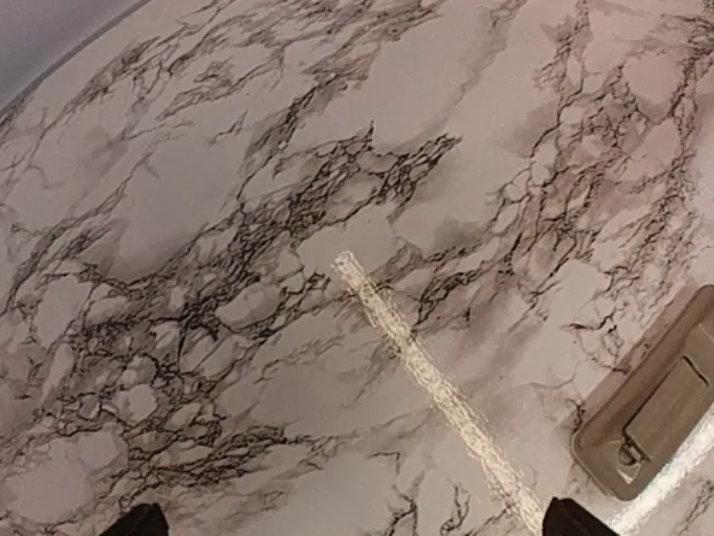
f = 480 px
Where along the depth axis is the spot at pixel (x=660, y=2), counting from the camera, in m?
The range from the camera to the spot at pixel (x=660, y=2) is 0.323 meters.
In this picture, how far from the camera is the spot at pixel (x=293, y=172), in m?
The z-distance from the camera to the spot at pixel (x=293, y=172) is 0.299 meters.
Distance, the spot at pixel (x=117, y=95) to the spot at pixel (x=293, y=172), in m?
From the spot at pixel (x=117, y=95) to the spot at pixel (x=293, y=172) it is 0.187 meters.
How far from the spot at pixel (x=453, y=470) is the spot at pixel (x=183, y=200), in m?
Going straight from the spot at pixel (x=183, y=200) to the spot at pixel (x=453, y=470) covers 0.234 meters.
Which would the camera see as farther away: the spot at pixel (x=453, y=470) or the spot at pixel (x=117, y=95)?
When the spot at pixel (x=453, y=470) and the spot at pixel (x=117, y=95) are compared by camera distance, the farther is the spot at pixel (x=117, y=95).
